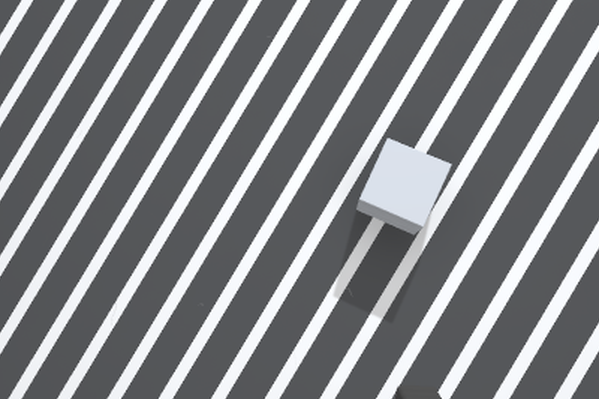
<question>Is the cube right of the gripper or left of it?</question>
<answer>Right</answer>
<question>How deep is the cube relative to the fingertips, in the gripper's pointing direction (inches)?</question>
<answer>~8.8 inches</answer>
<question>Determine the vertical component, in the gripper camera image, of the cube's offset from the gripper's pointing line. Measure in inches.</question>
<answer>Up by 0.5 inches</answer>
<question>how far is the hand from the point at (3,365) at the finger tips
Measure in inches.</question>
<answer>~12.7 inches</answer>
